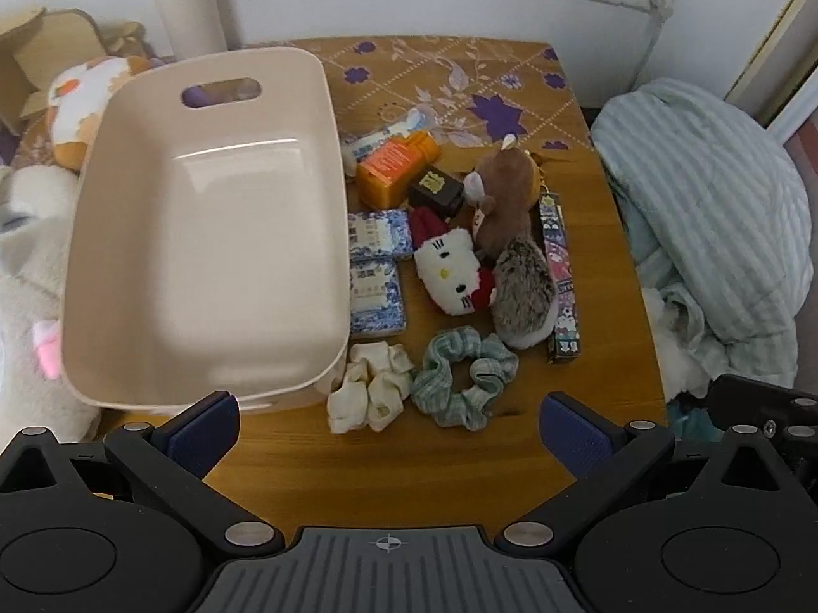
(1) Estimate the orange bottle at (385,173)'s real width, not how big it looks in the image. (Unit: cm) Answer in a sentence.
Solution: The real-world width of the orange bottle at (385,173) is close to 4.2 centimeters.
(2) closest to cam between the green cloth at (494,367) and the beige plastic tub at (209,259)? Answer in a sentence.
Solution: Of the green cloth at (494,367) and the beige plastic tub at (209,259), the one in front from the camera's view is the green cloth.
(3) What is the true length of the orange bottle at (385,173), not its size in pixels? (Unit: cm) Answer in a sentence.
Solution: Measured along its longest side, the orange bottle at (385,173) is about 8.8 centimeters.
(4) Measure the width of the green cloth at (494,367) from the image. (Unit: cm) Answer in a sentence.
Solution: To fit around the green cloth at (494,367), the fingers should spread 6.4 centimeters.
(5) Say the depth of the orange bottle at (385,173). (Unit: cm) Answer in a sentence.
Solution: The scene depth at the orange bottle at (385,173) is 40.2 centimeters.
(6) For this image, determine the depth of the white-and-orange plush toy at (79,95). (Unit: cm) Answer in a sentence.
Solution: The camera sees the white-and-orange plush toy at (79,95) at a depth of 36.9 centimeters.
